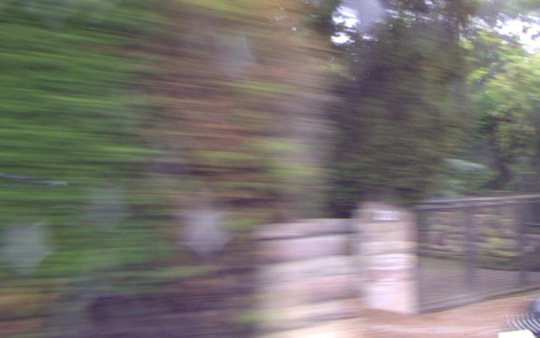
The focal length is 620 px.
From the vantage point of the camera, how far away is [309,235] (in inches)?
150

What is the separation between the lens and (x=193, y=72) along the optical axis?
335 cm

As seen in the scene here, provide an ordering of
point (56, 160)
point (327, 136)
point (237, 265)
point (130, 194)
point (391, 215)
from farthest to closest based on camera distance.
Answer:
point (391, 215) → point (327, 136) → point (237, 265) → point (130, 194) → point (56, 160)

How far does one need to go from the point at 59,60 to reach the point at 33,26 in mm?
175

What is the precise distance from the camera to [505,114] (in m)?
12.1

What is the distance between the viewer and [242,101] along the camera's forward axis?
11.5 feet

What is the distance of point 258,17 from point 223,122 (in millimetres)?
650

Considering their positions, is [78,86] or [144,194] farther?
[144,194]

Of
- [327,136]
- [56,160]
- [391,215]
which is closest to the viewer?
[56,160]

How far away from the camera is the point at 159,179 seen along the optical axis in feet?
10.3

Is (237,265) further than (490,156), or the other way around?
(490,156)

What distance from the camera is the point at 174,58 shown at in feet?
10.7

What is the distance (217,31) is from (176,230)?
106 cm

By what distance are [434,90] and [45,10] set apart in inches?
272

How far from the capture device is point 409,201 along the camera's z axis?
8.20 m

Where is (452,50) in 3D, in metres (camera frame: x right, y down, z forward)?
(2.36, -1.47, 8.06)

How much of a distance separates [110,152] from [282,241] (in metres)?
1.23

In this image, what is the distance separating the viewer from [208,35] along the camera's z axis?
11.3ft

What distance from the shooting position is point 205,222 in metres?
3.35

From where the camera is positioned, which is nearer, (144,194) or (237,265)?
(144,194)

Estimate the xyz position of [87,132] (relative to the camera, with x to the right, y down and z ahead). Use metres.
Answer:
(-0.84, -0.16, 2.86)

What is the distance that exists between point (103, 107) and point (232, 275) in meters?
1.19

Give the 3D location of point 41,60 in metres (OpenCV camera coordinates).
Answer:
(-0.99, -0.45, 2.72)
